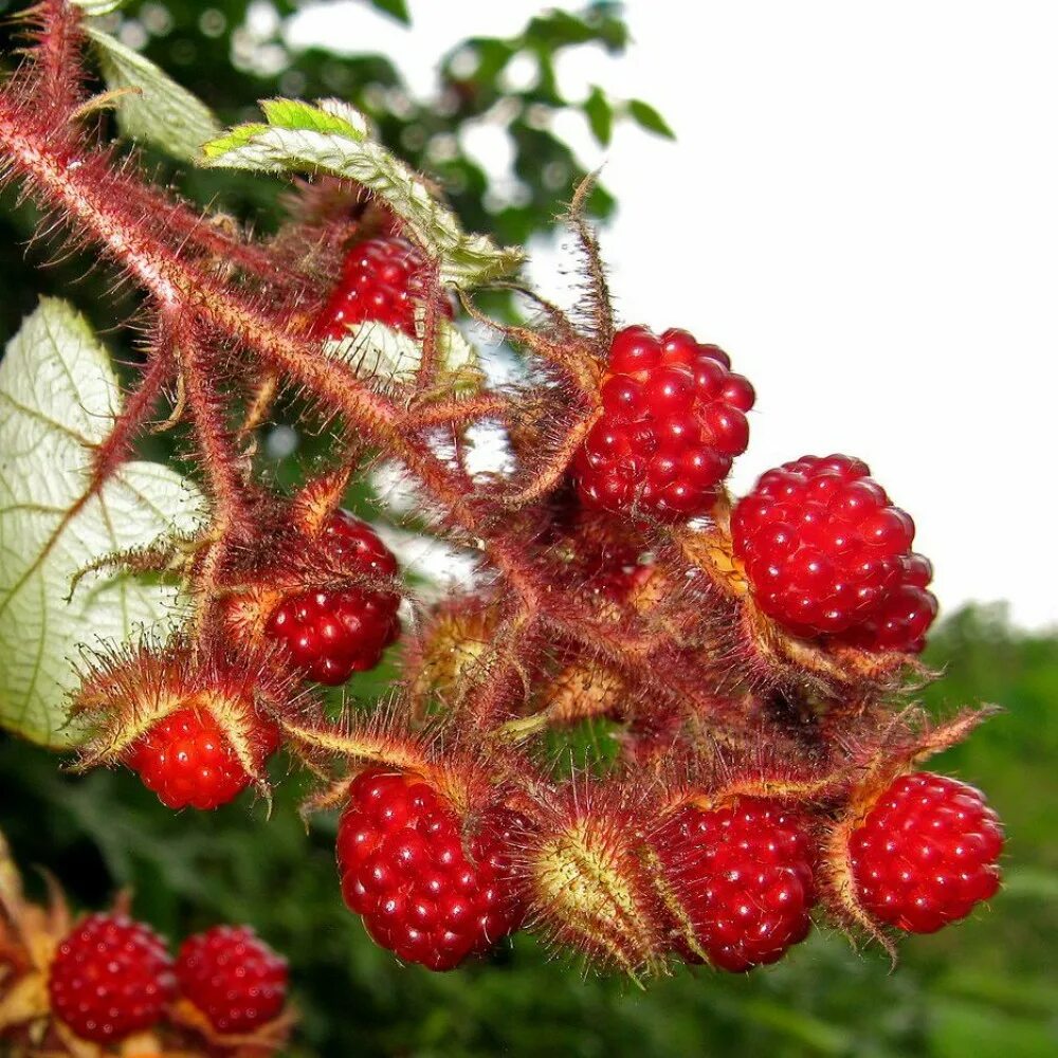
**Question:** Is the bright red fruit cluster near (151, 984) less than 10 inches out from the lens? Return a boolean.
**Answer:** True

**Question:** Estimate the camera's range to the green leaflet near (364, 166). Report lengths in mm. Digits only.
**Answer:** 122

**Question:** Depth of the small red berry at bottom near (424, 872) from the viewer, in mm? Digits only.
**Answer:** 115

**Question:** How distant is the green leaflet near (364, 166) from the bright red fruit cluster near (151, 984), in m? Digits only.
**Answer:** 0.092

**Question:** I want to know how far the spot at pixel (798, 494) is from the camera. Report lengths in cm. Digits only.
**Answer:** 11.9

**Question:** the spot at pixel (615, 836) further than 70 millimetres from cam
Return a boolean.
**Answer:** True

